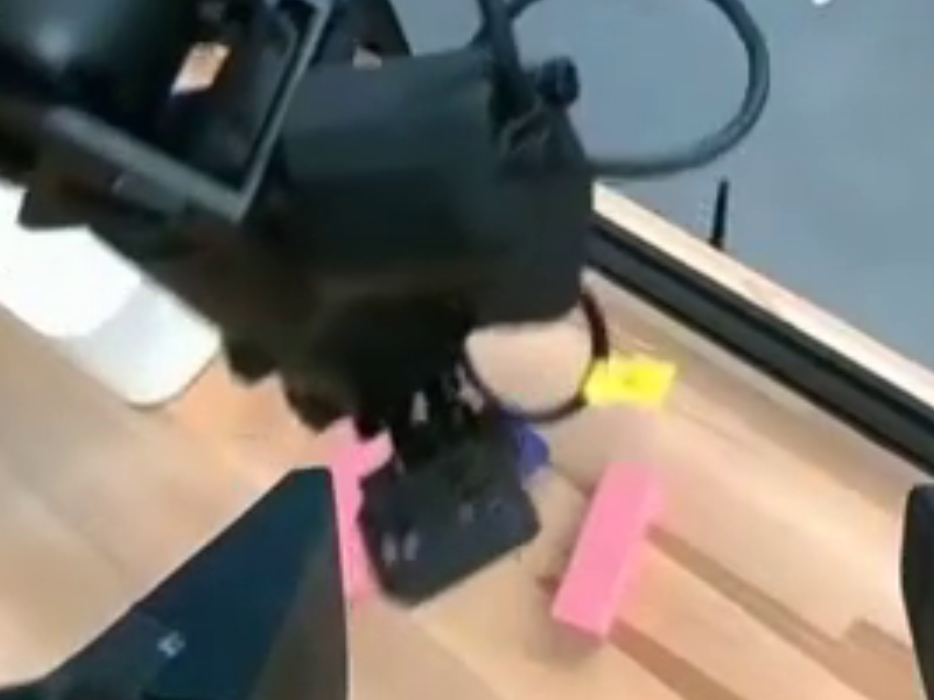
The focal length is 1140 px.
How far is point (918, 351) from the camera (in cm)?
149.6
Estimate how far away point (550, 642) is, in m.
0.472
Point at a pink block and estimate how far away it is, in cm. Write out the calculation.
Pixel: (627, 498)
Opposite edges: (577, 629), (640, 466)
Size in pixels = sqrt((640 - 577)^2 + (629 - 466)^2) = 175 px
Real size: about 7.5 cm
Depth = focal length * real size / size in pixels = 1140 * 7.5 / 175 = 48.9 cm
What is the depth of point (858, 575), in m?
0.472
